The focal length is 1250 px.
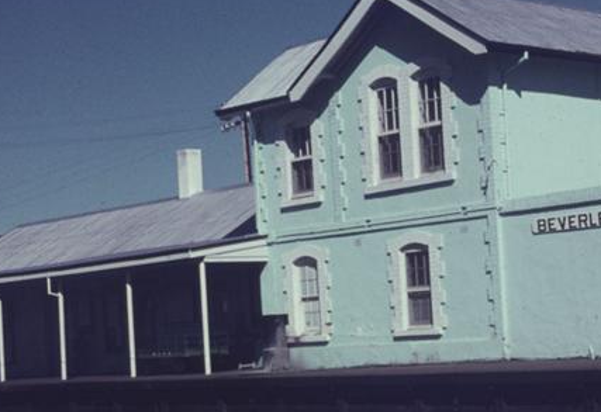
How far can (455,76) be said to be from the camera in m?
21.7

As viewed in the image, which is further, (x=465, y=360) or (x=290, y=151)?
(x=290, y=151)

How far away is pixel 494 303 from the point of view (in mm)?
20812

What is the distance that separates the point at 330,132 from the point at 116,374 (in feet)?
35.1

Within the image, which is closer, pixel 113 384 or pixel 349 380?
pixel 349 380

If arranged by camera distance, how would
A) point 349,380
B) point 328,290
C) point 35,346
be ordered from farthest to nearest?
point 35,346 > point 328,290 > point 349,380

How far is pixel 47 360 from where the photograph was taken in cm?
3455

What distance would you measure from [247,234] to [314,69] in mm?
5600

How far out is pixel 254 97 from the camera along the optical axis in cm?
2572

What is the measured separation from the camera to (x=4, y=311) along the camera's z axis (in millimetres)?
36091

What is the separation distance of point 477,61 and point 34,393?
12311 millimetres

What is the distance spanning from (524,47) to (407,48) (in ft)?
8.17

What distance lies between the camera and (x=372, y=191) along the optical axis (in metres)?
23.1

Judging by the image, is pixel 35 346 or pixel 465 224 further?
pixel 35 346

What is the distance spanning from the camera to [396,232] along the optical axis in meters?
22.8

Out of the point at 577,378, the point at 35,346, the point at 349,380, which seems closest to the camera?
the point at 577,378

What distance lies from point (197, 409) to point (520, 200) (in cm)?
700

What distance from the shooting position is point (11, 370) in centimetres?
3561

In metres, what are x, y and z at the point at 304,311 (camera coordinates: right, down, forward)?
(0.08, 2.12, 25.05)

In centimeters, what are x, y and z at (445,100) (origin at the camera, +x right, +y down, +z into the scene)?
(253, -184, 2176)

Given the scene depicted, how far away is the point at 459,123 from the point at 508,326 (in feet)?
11.9

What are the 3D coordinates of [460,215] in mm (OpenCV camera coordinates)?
(2775, 169, 21514)

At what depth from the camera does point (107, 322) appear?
3238cm
